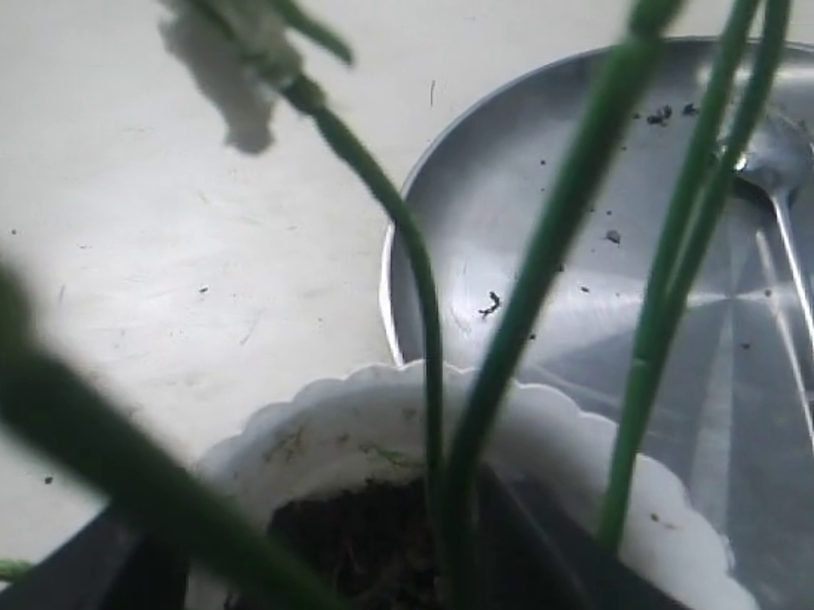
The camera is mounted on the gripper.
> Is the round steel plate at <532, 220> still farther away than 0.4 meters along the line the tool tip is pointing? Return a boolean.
False
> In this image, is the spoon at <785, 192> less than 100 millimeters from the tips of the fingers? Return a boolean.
False
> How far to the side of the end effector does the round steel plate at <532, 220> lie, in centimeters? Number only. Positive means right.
+8.3
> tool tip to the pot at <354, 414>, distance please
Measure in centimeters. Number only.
6.2
